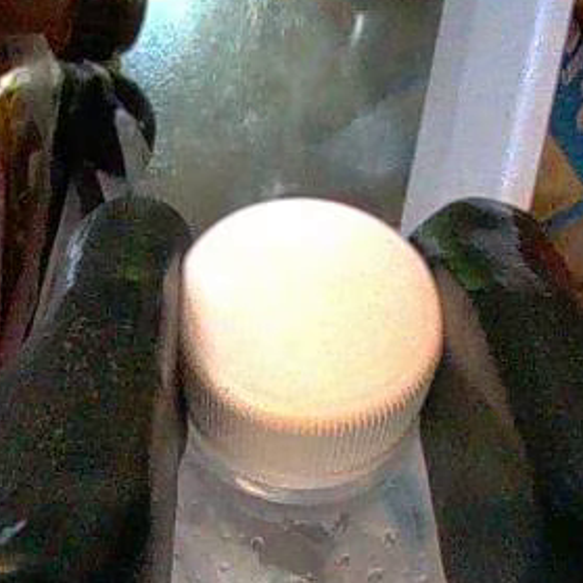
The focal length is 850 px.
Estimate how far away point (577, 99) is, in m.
0.312
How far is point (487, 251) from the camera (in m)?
0.085
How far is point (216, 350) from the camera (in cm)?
8.1
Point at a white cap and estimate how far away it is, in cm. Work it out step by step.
Pixel: (310, 301)
Edge pixels: (311, 199), (311, 485)
Span in pixels = 485 − 199 = 286 px
Actual span ≈ 3.0 cm
Distance from the camera = focal length × actual span / span in pixels = 850 × 3.0 / 286 = 8.9 cm
